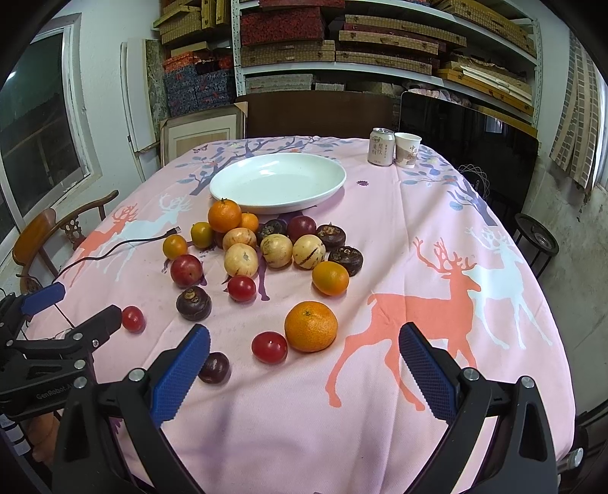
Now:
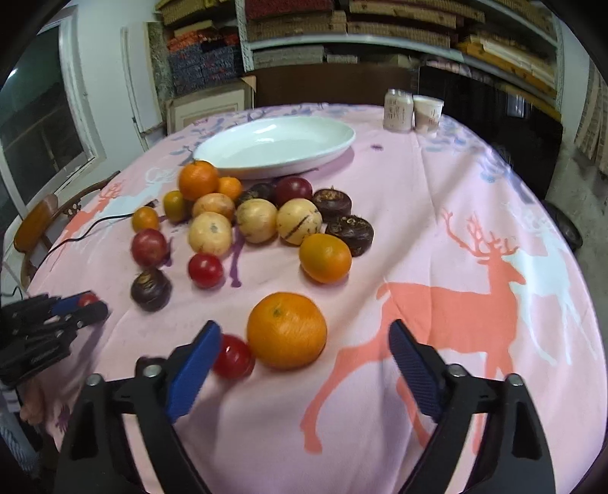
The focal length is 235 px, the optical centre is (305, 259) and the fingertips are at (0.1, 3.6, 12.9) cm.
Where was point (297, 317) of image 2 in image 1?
[320, 316]
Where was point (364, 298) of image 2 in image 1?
[359, 304]
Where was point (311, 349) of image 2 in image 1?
[329, 337]
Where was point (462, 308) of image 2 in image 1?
[428, 310]
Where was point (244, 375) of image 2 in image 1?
[282, 359]
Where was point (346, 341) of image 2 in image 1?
[349, 332]
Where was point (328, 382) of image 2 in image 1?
[340, 358]
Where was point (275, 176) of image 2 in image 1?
[283, 213]
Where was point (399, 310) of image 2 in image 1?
[383, 312]
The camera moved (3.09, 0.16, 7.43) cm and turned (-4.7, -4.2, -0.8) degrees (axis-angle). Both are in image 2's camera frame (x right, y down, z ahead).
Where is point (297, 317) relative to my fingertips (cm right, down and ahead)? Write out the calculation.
Match in image 1: (320, 316)
Lens distortion: small
With the camera's turn undone = (320, 316) rotated by (4.7, 4.2, 0.8) degrees = (336, 297)
Parallax in x = 336 - 297 = 39 px
Pixels from centre = 336 - 305 = 31 px
Depth = (focal length × move right - pixels from centre × move ahead) / parallax = (235 × 3.09 - 31 × 7.43) / 39 = (726.15 - 230.33) / 39 = 495.82 / 39 = 12.7 cm
Right of the camera = (x - centre x) × depth / focal length = (297 - 305) × 12.7 / 235 = -0.4 cm
Down from the camera = (y - centre y) × depth / focal length = (317 - 259) × 12.7 / 235 = 3.1 cm
Offset = (right, down, depth) - fingertips = (-0.4, 3.1, 12.7) - (0.1, 3.6, 12.9) = (-0.5, -0.5, -0.2) cm
Between the fingers? yes
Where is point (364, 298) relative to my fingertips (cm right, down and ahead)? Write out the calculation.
Match in image 1: (359, 304)
Lens distortion: small
With the camera's turn undone = (359, 304) rotated by (4.7, 4.2, 0.8) degrees = (376, 286)
Parallax in x = 376 - 364 = 12 px
Pixels from centre = 376 - 305 = 71 px
Depth = (focal length × move right - pixels from centre × move ahead) / parallax = (235 × 3.09 - 71 × 7.43) / 12 = (726.15 - 527.53) / 12 = 198.62 / 12 = 16.6 cm
Right of the camera ≈ 4.3 cm
Down from the camera ≈ 2.8 cm
Offset = (right, down, depth) - fingertips = (4.3, 2.8, 16.6) - (0.1, 3.6, 12.9) = (4.2, -0.8, 3.7) cm
Between the fingers? no
